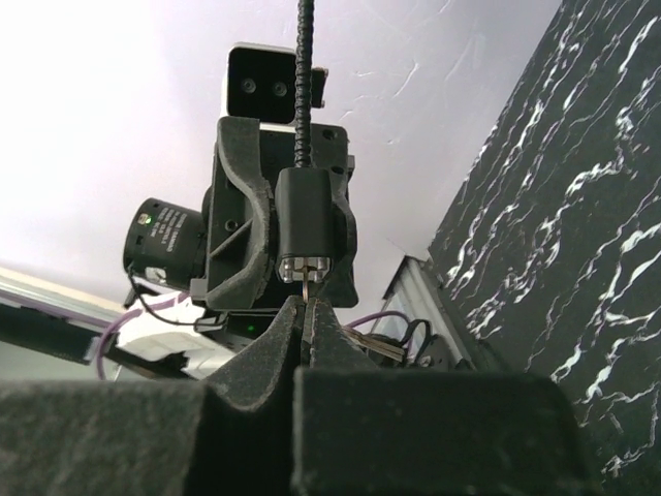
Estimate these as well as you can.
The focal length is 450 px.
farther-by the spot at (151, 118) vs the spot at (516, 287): 19.7 cm
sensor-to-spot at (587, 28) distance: 53.0 cm
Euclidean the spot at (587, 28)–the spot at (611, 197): 25.6 cm
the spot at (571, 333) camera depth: 39.2 cm
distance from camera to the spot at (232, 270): 21.0 cm
